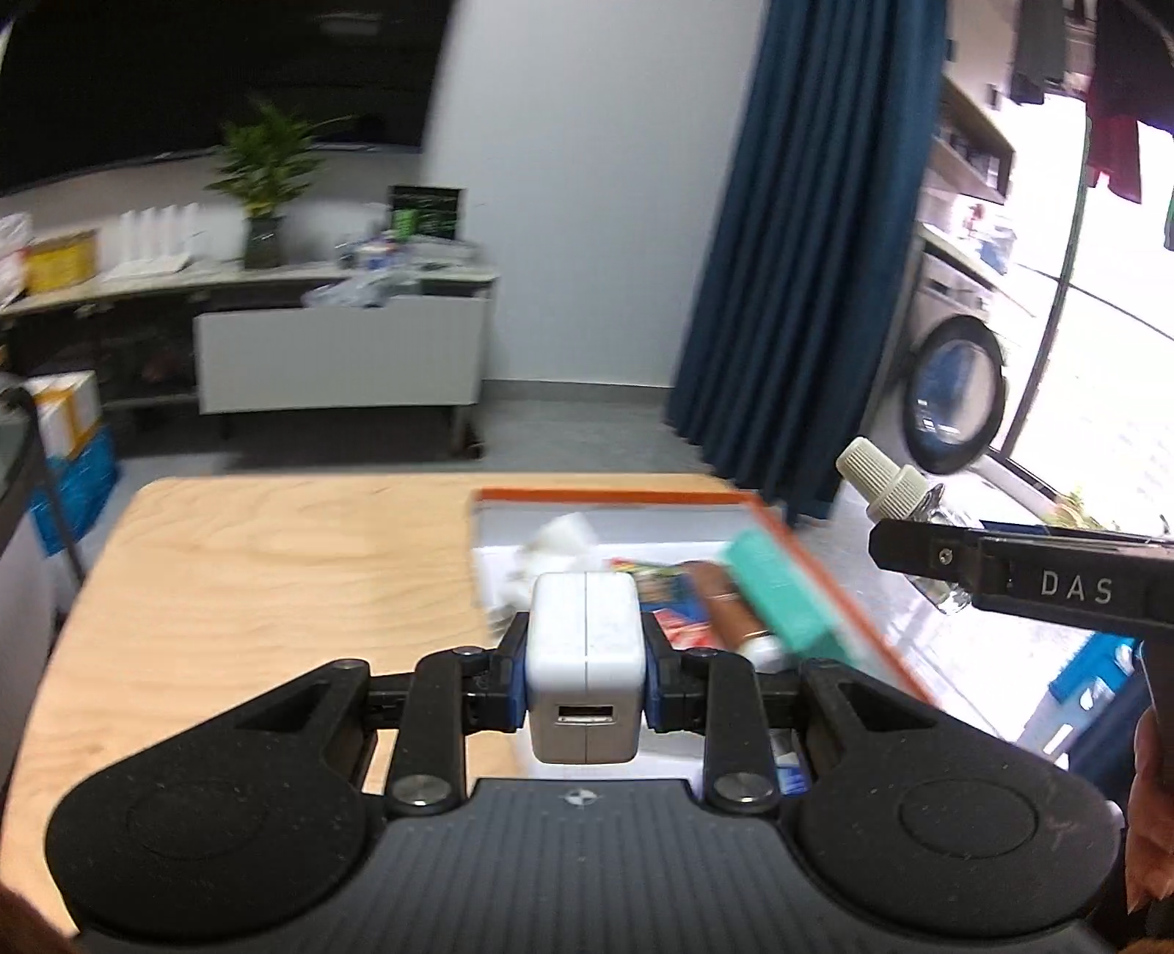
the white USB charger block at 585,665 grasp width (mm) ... 26
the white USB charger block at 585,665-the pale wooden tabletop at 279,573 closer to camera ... white USB charger block
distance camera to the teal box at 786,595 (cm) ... 31
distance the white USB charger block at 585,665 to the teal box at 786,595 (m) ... 0.23
